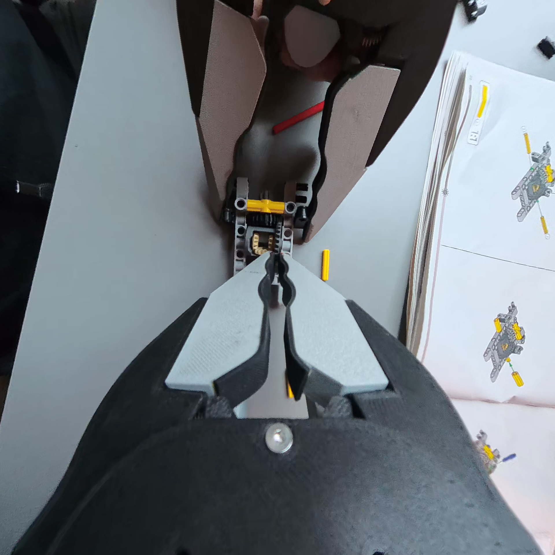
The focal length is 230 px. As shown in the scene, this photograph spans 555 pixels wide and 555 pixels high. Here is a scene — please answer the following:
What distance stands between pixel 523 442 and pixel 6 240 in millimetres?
448

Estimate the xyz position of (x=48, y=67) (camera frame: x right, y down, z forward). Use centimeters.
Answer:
(-18.4, -16.8, 18.7)

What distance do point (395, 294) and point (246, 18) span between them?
18.5cm

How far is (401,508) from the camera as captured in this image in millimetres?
41

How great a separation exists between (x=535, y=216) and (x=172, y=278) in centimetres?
29.7

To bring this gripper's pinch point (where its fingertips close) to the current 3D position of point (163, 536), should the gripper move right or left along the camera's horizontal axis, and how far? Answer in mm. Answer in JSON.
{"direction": "left", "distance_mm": 18}

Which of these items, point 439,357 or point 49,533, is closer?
point 49,533

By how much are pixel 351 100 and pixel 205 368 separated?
124 millimetres

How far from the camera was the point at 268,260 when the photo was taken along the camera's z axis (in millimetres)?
128

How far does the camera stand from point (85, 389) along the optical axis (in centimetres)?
16.7

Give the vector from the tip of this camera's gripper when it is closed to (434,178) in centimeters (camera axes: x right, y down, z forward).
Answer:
(12.4, -6.4, 3.0)

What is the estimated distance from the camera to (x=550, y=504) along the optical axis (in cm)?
21.7

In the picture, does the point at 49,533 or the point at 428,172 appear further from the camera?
the point at 428,172

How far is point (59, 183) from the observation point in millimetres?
155

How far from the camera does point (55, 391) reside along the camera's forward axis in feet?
0.538

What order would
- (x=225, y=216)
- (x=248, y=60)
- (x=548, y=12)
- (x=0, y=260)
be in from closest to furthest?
(x=248, y=60) < (x=225, y=216) < (x=0, y=260) < (x=548, y=12)

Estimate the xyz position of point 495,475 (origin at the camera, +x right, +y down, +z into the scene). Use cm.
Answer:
(19.4, 17.6, 20.7)

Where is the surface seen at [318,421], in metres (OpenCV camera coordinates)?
(0.009, 0.032, 0.052)

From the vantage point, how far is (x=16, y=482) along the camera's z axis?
6.50 inches

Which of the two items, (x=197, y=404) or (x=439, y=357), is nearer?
(x=197, y=404)

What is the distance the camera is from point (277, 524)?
0.128ft

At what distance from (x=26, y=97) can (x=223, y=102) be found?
17.2 centimetres

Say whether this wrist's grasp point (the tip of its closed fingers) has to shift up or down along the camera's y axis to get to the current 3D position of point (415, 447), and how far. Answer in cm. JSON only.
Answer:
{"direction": "down", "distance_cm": 4.9}

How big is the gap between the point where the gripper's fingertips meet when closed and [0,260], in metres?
0.196

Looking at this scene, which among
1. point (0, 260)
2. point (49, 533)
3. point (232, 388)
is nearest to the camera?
point (49, 533)

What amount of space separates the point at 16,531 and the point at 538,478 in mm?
430

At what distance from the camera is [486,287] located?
0.618ft
